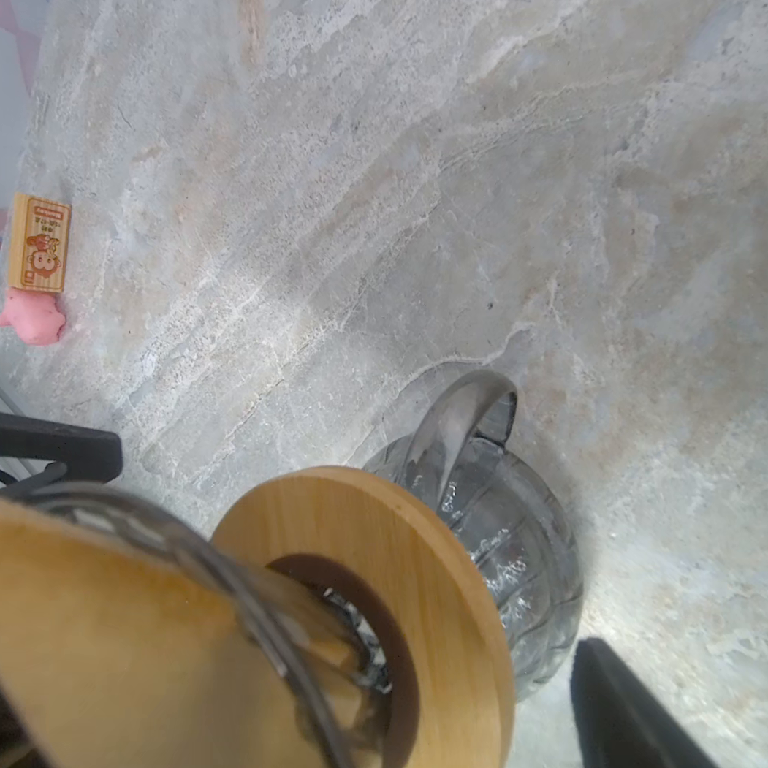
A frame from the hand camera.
The round wooden collar lies at roughly 12.8 cm from the camera.
The lateral move that lines the hand up with the pink toy is 26.6 cm left.
Aligning the TCP with the round wooden collar requires a shift to the left.
The axial distance from the jaws to the pink toy is 27.5 cm.
